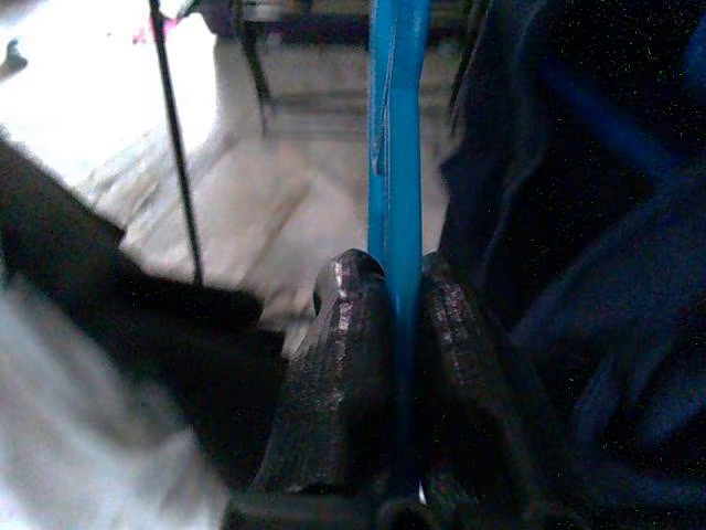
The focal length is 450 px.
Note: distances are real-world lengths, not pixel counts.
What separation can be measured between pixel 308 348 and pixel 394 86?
0.061 metres

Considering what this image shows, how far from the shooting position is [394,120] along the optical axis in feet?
0.310

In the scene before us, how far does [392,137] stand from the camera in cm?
9.3

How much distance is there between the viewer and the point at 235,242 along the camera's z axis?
39.44 inches

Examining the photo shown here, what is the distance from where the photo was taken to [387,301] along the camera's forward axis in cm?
7.6

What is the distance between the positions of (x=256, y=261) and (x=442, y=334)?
3.083 feet

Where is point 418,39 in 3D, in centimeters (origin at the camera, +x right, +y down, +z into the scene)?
(1.4, -4.7, 9.6)

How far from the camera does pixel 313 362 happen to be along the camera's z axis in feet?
0.209

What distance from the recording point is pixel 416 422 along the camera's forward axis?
0.241 feet

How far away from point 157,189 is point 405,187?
1.156m

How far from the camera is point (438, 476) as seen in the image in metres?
0.065

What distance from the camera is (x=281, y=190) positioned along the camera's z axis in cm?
110.7

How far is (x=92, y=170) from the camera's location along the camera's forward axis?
117.2 centimetres

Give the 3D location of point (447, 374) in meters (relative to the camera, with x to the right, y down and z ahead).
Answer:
(0.013, 0.016, 0.062)

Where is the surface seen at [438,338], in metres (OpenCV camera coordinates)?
(0.012, 0.012, 0.066)

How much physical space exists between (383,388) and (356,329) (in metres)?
0.010

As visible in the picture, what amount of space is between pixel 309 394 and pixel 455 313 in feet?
0.084

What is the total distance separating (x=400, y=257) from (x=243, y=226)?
3.247 ft
